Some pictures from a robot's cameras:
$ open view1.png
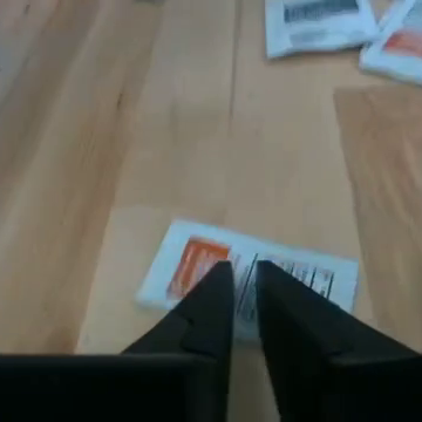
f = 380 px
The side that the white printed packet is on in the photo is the right.
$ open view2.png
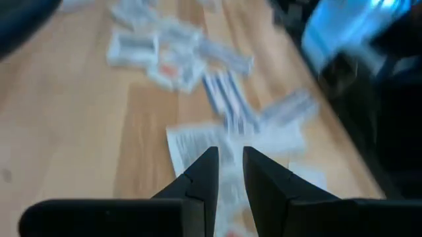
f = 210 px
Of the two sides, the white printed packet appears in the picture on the left.
